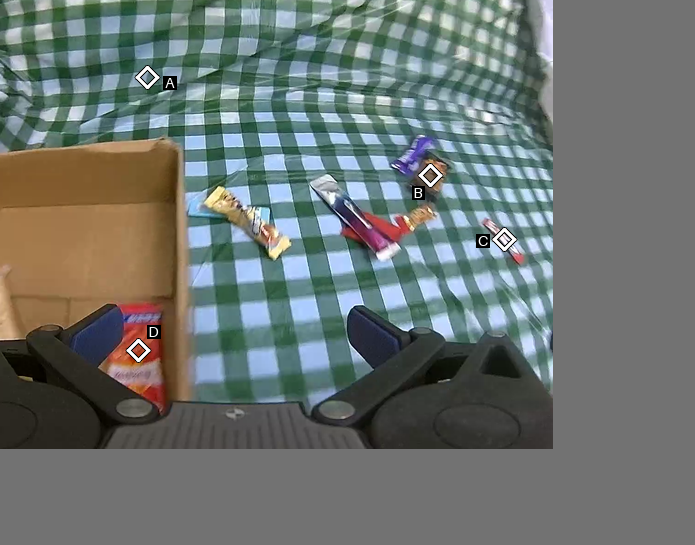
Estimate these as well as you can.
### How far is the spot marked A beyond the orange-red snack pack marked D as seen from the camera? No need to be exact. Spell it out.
Twenty-one centimetres.

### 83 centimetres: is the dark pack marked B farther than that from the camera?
No.

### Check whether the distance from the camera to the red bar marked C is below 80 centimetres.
Yes.

